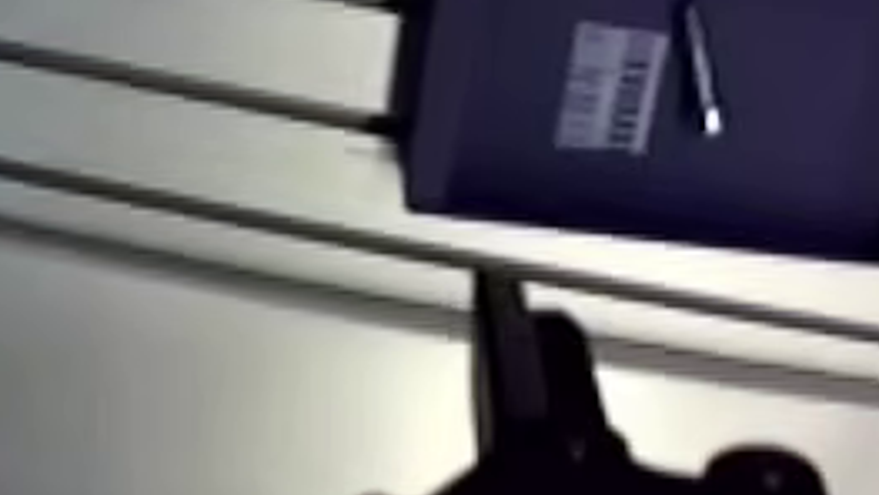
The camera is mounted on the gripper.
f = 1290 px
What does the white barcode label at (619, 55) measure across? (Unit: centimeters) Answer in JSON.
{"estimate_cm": 3.6}
